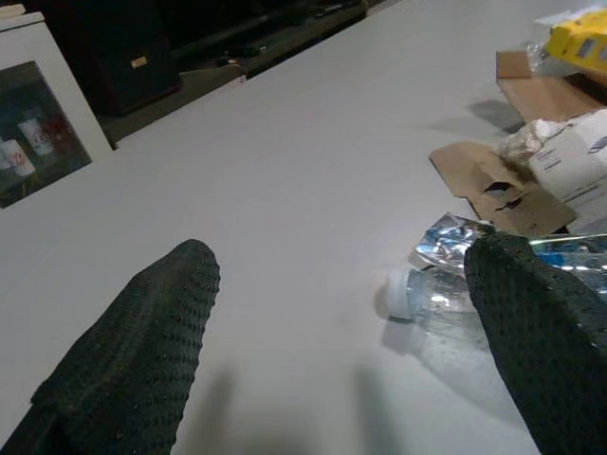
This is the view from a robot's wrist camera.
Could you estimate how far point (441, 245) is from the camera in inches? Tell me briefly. Estimated at 9.9 in.
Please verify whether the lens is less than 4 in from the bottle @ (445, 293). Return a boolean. False
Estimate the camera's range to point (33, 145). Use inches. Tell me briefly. Somewhere near 33.7 in.
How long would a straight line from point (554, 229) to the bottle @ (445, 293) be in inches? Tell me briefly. approx 3.6 in
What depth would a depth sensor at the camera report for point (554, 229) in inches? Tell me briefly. That's 10.3 in.
